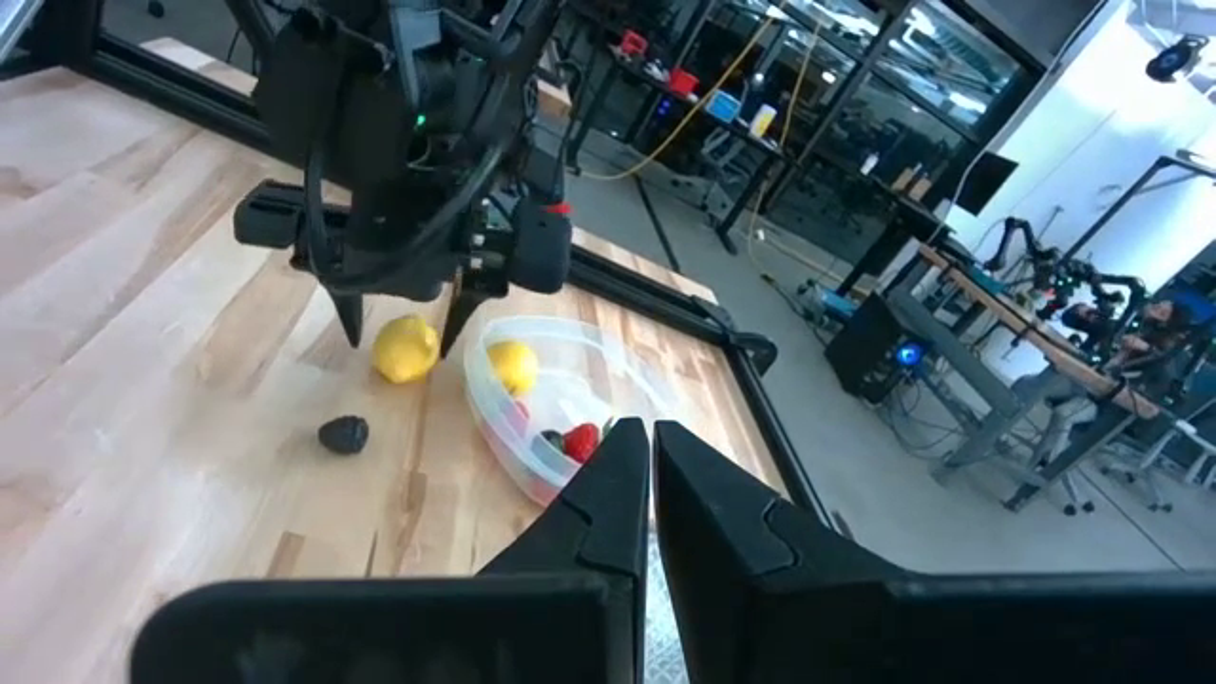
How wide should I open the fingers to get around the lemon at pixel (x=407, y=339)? 42 mm
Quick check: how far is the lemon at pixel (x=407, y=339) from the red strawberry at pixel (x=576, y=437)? 133 mm
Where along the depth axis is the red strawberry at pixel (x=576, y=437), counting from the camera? 435 mm
